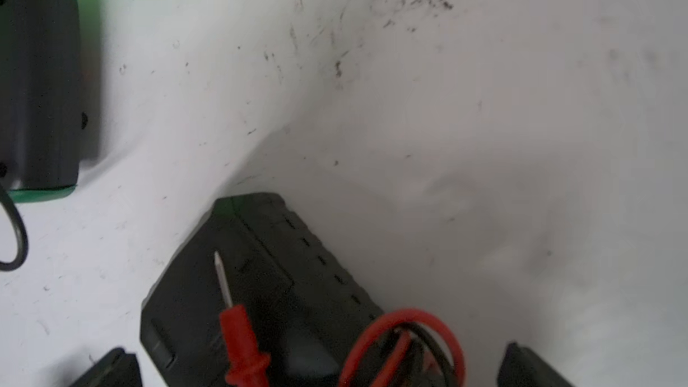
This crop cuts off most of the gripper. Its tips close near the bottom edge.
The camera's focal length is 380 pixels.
Depth aside, aligning with the black multimeter at <241, 284> needs a move of 21 millimetres left and 11 millimetres up.
In the gripper's forward direction, the gap from the tips to the black multimeter at <241, 284> measures 14 millimetres.
